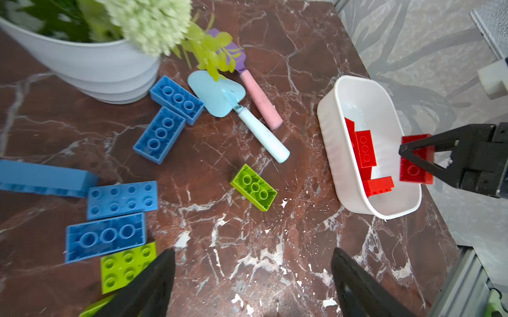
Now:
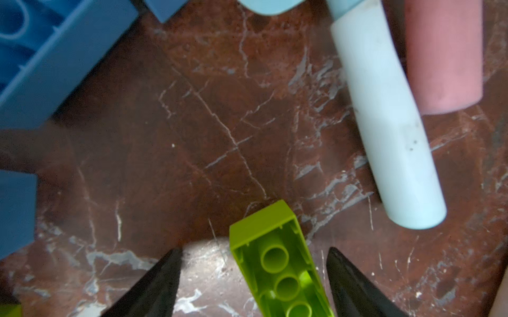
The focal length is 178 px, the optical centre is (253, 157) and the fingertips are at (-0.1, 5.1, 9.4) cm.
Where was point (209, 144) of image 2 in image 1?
[213, 156]
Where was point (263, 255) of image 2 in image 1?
[243, 179]
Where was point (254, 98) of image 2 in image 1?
[223, 139]
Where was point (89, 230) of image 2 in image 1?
[178, 199]
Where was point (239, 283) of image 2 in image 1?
[238, 206]
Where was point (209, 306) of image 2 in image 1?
[230, 219]
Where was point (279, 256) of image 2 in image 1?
[248, 178]
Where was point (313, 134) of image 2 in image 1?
[245, 145]
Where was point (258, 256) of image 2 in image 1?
[241, 180]
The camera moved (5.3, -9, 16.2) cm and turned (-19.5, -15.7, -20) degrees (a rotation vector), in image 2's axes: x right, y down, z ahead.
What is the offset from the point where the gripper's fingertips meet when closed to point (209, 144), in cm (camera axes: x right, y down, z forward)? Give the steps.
Same point in image 1: (213, 156)
Lens distortion: small
Without the rotation = (213, 156) rotated by (19.5, 15.7, 20) degrees = (275, 88)
Shift in x = 275 - 209 = 66 px
Pixels from centre = 275 - 253 = 22 px
Depth = (focal length · move right - pixels from centre · move ahead) / shift = (178 · 5.3 - 22 · 16.2) / 66 = (943.4 - 356.4) / 66 = 587 / 66 = 8.9 cm
Right of the camera = (x - centre x) · depth / focal length = (209 - 253) · 8.9 / 178 = -2.2 cm
Down from the camera = (y - centre y) · depth / focal length = (144 - 157) · 8.9 / 178 = -0.7 cm
From the fingertips = (right, down, depth) - fingertips = (-2.2, -0.7, 8.9) - (-0.1, 5.1, 9.4) = (-2.1, -5.8, -0.5) cm
Is that point where the fingertips would close? no
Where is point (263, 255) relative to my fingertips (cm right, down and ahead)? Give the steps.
Same point in image 1: (243, 179)
Lens distortion: small
Without the rotation = (243, 179) rotated by (19.5, 15.7, 20) degrees = (296, 122)
Shift in y = 122 - 255 = -133 px
Pixels from centre = 122 - 157 = -35 px
Depth = (focal length · move down - pixels from centre · move ahead) / shift = (178 · (-9) - (-35) · 16.2) / (-133) = (-1602 - (-567)) / (-133) = -1035 / (-133) = 7.8 cm
Right of the camera ≈ 0.5 cm
Down from the camera ≈ 4.0 cm
From the fingertips = (right, down, depth) - fingertips = (0.5, 4.0, 7.8) - (-0.1, 5.1, 9.4) = (0.6, -1.1, -1.6) cm
Is that point where the fingertips would close? maybe
